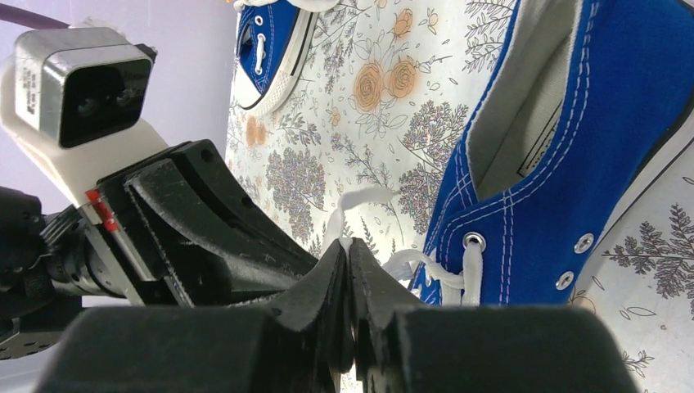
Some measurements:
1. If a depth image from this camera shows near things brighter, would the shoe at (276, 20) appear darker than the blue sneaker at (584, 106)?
yes
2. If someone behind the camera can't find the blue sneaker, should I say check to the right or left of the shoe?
right
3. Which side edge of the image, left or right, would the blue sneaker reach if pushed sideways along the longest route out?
left
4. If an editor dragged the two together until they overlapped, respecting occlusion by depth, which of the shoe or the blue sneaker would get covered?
the shoe
